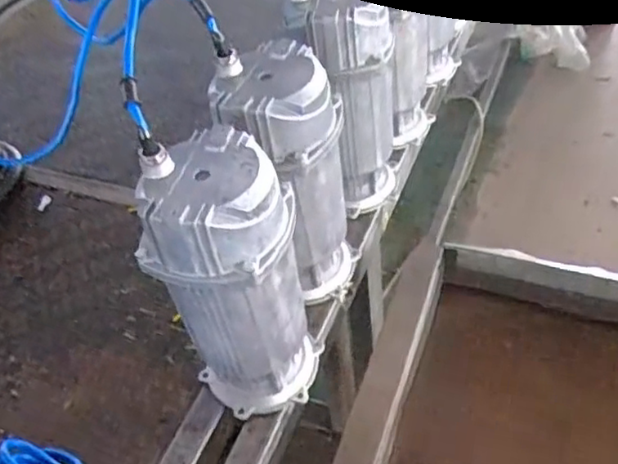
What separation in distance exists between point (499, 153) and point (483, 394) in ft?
4.696

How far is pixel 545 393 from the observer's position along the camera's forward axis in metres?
0.834

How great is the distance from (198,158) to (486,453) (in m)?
0.556

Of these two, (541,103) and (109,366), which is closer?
(109,366)

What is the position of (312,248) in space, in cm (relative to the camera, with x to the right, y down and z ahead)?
(0.4, 1.9, 72.1)

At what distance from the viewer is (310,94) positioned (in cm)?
61.5

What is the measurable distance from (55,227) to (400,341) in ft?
1.738

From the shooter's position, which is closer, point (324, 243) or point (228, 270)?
point (228, 270)

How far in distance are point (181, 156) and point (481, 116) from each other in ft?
5.521

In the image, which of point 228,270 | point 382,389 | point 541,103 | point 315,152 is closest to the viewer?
point 228,270

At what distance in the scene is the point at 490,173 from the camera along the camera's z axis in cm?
209.2

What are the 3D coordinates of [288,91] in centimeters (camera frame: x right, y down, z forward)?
(-1.9, -13.4, 60.8)

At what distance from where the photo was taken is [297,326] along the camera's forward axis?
0.643 metres

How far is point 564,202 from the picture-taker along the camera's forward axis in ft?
6.592

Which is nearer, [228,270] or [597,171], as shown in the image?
[228,270]

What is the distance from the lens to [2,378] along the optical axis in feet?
2.502

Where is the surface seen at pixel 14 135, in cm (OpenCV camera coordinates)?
(-54.3, -17.9, 117.7)

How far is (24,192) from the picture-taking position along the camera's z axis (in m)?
0.989

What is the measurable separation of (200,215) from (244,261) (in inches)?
2.34

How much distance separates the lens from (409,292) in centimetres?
78.6

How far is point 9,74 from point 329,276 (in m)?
0.892

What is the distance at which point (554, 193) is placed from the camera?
2.031 m

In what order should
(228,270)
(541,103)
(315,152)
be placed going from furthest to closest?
(541,103) → (315,152) → (228,270)
